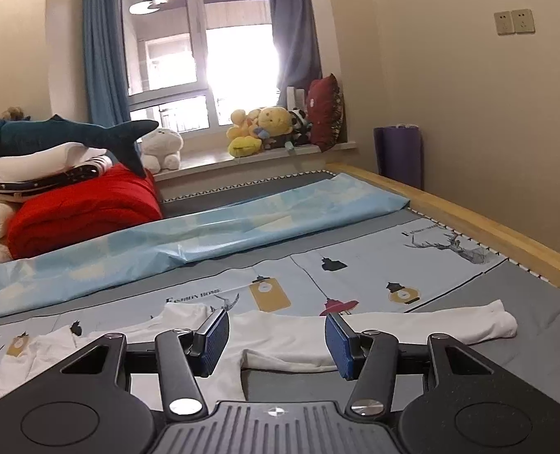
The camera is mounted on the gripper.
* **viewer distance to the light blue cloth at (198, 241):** 87.7 cm
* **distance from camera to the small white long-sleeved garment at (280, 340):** 47.9 cm
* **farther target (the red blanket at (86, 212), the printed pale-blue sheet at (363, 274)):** the red blanket
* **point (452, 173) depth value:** 120.5 cm
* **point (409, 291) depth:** 55.2 cm
